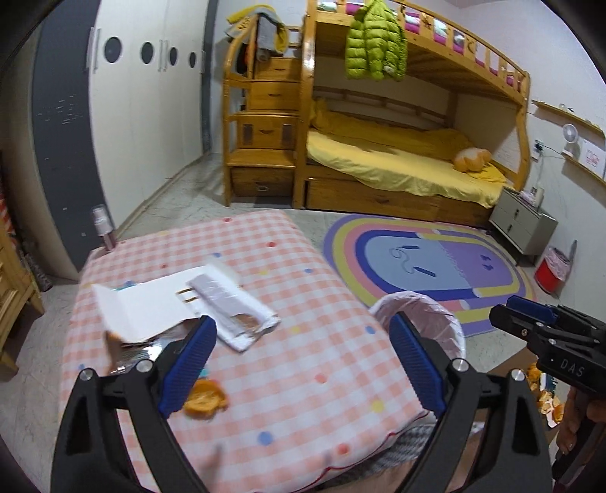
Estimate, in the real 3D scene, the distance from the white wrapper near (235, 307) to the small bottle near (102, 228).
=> 33.1 cm
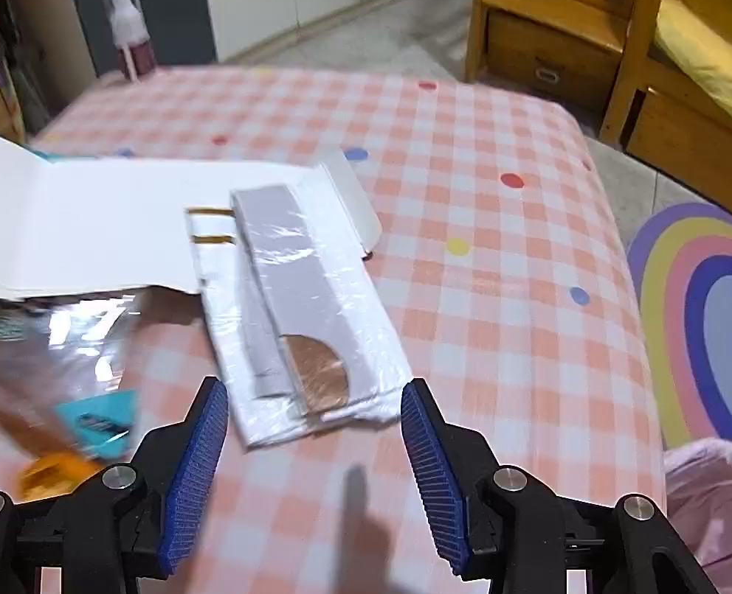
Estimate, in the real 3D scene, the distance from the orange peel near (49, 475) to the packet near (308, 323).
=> 11.6 cm
